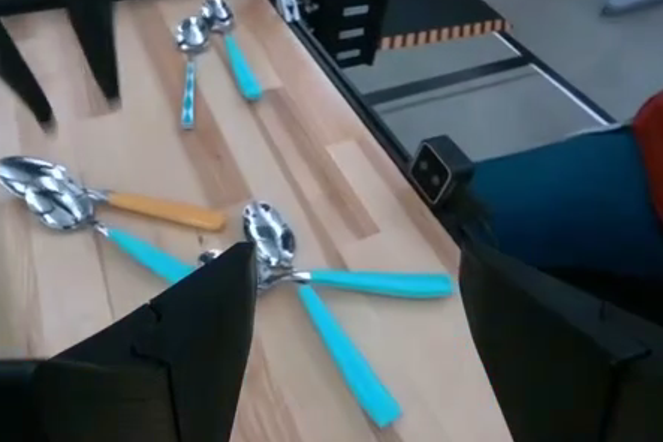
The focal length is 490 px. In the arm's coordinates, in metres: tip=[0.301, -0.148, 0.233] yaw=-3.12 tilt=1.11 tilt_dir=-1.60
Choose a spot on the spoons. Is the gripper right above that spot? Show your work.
Spoons: pixel (279, 265)
Going straight down, the gripper lands: below the picture
Gap right in the picture: about -0.013 m
Gap up in the picture: about 0.146 m
Picture right, in the arm's axes = (cos(yaw), sin(yaw)) = (cos(-3.12), sin(-3.12)) = (-1.000, -0.022)
Picture up, in the arm's axes = (-sin(yaw), cos(yaw)) = (0.022, -1.000)
Move = gap right * picture right + gap up * picture up = -0.013 * (-1.000, -0.022) + 0.146 * (0.022, -1.000) = (0.016, -0.146) m
Goal = tip + move = (0.301, -0.148) + (0.016, -0.146) = (0.317, -0.294) m
Length of the move = sqrt(0.016^2 + (-0.146)^2) = 0.147 m
Lined up (within 0.02 m)? 0.147 >= 0.02, so no
